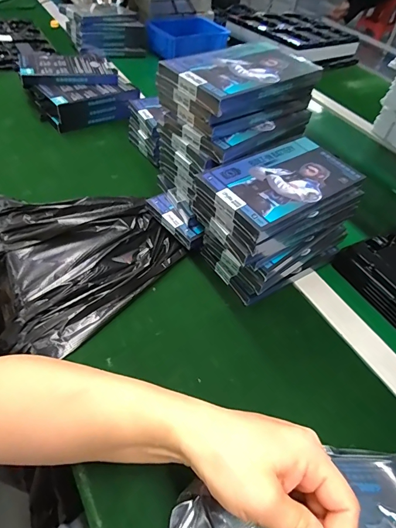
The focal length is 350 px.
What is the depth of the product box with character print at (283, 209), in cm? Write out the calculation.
Edge pixels: (200, 222), (353, 168)
Actual size ≈ 17.1 cm
Apparent size = √((353 − 200)² + (222 − 168)²) = 162 px
Depth = focal length × actual size / apparent size = 350 × 17.1 / 162 = 36.9 cm
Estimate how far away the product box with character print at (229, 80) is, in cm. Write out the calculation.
Edge pixels: (160, 101), (321, 67)
Actual size ≈ 18.2 cm
Apparent size = √((321 − 160)² + (101 − 67)²) = 165 px
Depth = focal length × actual size / apparent size = 350 × 18.2 / 165 = 38.6 cm
